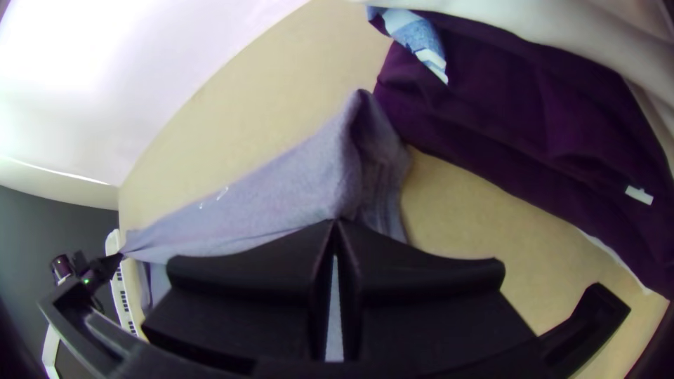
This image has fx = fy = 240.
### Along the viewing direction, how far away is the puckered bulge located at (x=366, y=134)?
15.6 cm

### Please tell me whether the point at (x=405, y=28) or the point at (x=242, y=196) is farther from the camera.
The point at (x=242, y=196)

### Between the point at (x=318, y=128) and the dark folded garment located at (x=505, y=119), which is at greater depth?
The point at (x=318, y=128)

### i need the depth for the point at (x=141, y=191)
40.1 cm

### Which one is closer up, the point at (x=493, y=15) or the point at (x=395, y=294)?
The point at (x=395, y=294)

